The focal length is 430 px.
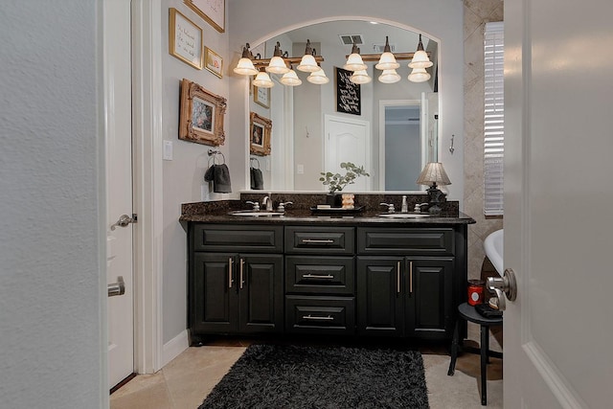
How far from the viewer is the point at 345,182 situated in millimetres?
3412

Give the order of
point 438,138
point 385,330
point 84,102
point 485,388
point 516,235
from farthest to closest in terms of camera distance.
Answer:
point 438,138
point 385,330
point 485,388
point 516,235
point 84,102

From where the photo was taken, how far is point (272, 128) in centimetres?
354

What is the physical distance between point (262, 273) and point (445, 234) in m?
1.18

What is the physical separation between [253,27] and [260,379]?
105 inches

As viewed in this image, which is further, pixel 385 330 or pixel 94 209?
pixel 385 330

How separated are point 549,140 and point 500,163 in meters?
2.70

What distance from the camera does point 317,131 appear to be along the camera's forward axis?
3.47 metres

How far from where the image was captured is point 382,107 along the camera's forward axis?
339 cm

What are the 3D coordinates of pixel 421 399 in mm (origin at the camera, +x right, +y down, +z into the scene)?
(570, 965, 2113)

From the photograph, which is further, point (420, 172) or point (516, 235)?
point (420, 172)

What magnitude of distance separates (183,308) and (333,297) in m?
0.98

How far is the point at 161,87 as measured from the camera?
8.18 ft

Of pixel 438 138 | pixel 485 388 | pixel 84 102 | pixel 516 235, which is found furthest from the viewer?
pixel 438 138

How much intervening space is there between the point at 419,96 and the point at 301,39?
3.45 ft

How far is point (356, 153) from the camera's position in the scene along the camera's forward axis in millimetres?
3414

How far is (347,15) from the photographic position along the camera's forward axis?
3.37 metres

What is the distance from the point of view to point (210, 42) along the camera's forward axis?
3125 millimetres

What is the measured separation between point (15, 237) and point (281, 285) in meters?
2.38

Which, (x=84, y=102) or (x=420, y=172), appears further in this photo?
(x=420, y=172)

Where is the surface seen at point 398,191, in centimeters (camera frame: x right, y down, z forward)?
(72, -10, 334)

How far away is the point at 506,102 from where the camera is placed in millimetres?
860

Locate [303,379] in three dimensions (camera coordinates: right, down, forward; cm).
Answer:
(-2, 95, 232)
